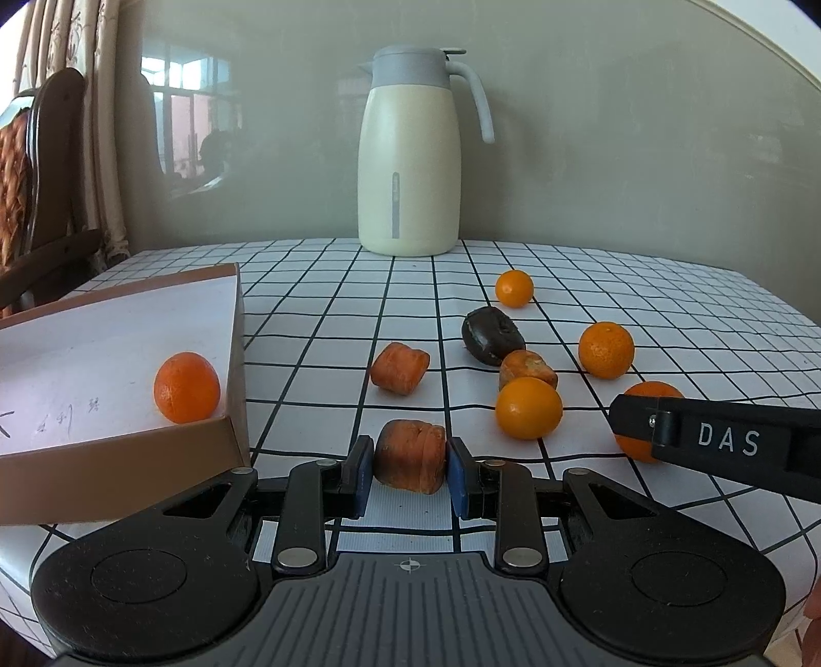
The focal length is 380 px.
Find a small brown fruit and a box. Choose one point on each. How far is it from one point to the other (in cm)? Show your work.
Small brown fruit: pixel (409, 459), depth ≈ 13.1 cm
Box: pixel (90, 448), depth ≈ 10.5 cm
Offset across the image ≈ 12.2 cm
Depth offset = 13.1 − 10.5 = 2.6 cm
Total distance = √(offset across the image² + depth offset²) = √(12.2² + 2.6²) = 12.5 cm
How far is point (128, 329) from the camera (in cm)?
27.0
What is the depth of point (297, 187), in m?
0.552
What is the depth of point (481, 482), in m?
0.102
